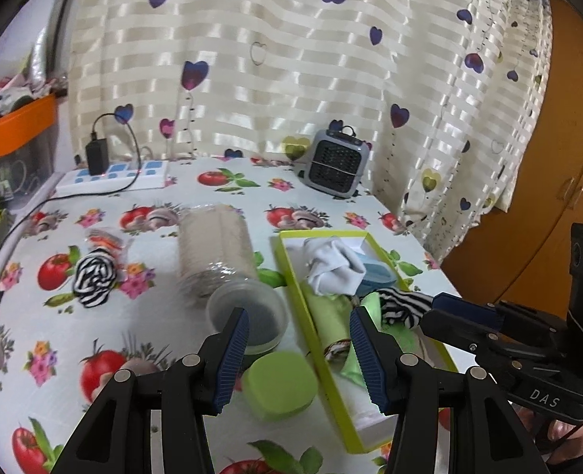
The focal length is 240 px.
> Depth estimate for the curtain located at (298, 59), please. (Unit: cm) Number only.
43.9
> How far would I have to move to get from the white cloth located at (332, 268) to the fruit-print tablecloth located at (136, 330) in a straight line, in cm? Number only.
21.4
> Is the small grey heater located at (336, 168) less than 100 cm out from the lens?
yes
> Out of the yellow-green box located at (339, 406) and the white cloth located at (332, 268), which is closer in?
yellow-green box
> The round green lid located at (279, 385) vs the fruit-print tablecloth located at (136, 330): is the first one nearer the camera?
yes
